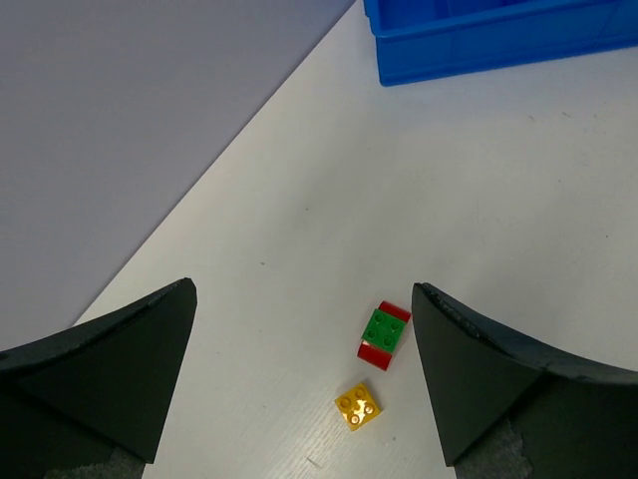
Does the yellow lego at pixel (x=357, y=406) have a width above 6 cm?
No
Would the green brick at pixel (x=384, y=329) be too wide for fingers opened to 1 cm?
Yes
Measured from the camera's view, what's the offset of the blue bin at pixel (x=429, y=39) from the green brick at pixel (x=384, y=329) in left/right, up/down and forward/back? Use cm. Roughly is fine.
right: 6; up: 31; forward: 7
To reach the green brick at pixel (x=384, y=329), which vertical direction in the picture must the yellow lego at pixel (x=357, y=406) travel?
up
